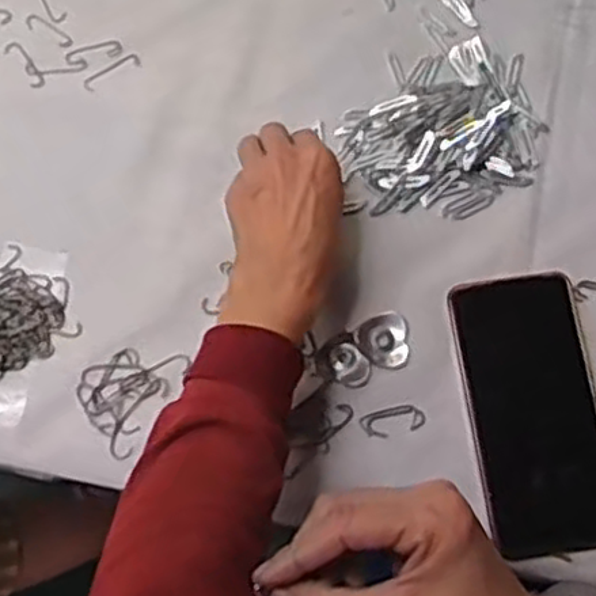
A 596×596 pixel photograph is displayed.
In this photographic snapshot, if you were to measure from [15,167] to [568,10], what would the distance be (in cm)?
40.2

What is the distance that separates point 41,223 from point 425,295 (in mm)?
260

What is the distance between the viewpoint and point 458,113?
0.579 metres

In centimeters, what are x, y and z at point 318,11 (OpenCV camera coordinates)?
(1.5, -20.6, 61.7)

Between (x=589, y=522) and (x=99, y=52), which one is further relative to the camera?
(x=99, y=52)

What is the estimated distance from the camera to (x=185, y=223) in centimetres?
56.4

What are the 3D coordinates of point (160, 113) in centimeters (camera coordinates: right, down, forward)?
(-9.4, -12.7, 59.6)

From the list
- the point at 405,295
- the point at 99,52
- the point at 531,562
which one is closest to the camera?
the point at 531,562

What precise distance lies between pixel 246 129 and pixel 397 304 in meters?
0.161

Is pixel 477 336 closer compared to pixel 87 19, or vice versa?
pixel 477 336

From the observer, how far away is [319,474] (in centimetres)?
51.4

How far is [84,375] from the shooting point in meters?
0.547

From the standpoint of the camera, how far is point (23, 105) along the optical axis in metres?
0.610

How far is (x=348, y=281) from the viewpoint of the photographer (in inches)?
21.81

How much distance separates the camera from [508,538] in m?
0.499

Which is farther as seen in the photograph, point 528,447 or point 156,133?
point 156,133

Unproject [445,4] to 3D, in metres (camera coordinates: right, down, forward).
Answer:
(0.106, -0.210, 0.614)

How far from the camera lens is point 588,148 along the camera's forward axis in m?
0.570

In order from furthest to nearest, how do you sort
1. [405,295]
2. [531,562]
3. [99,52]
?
1. [99,52]
2. [405,295]
3. [531,562]

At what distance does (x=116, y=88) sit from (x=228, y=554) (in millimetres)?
356

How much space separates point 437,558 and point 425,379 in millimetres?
209

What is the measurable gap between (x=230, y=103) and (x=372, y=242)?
14.1 centimetres

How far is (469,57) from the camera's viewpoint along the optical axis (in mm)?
592
